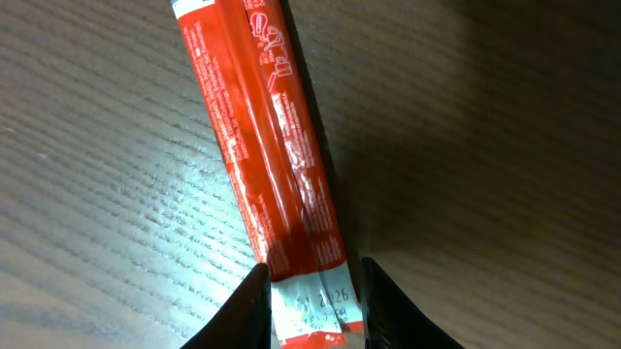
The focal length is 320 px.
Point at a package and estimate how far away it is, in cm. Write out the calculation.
Location: (246, 76)
Edges: (231, 180), (318, 152)
Apparent size = √((318 − 231)² + (180 − 152)²) = 91 px
Actual size ≈ 2.7 cm
Distance from the camera = focal length × actual size ÷ apparent size = 320 × 2.7 ÷ 91 = 9.5 cm
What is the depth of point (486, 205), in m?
0.101
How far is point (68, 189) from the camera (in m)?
0.111
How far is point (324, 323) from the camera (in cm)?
10.0
